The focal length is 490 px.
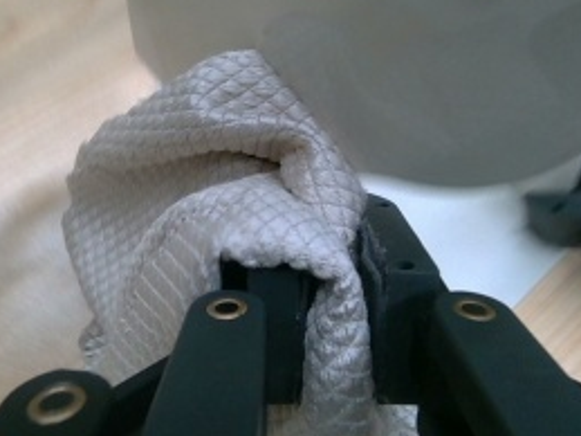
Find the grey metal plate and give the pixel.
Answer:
(425, 37)

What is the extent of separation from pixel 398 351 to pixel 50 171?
0.135m

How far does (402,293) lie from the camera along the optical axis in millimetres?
77

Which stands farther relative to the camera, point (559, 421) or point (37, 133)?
point (37, 133)

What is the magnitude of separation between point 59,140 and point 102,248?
8.0cm

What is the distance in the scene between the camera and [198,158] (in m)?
0.107

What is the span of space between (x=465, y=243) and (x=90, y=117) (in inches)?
5.67

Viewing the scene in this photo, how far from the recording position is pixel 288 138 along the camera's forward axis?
9.8 cm

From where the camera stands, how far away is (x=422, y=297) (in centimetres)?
7.8

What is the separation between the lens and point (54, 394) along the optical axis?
5.9cm

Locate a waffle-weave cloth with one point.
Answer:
(218, 194)

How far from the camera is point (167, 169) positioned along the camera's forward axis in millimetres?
108

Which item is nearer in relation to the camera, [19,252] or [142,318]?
[142,318]

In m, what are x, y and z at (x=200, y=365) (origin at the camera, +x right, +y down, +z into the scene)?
(-0.011, 0.018, 0.061)

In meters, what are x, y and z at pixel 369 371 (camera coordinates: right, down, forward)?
(0.013, 0.026, 0.083)

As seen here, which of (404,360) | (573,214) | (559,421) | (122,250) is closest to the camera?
(559,421)

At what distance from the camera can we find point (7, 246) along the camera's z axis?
15.1 centimetres

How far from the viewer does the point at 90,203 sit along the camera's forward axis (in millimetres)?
111
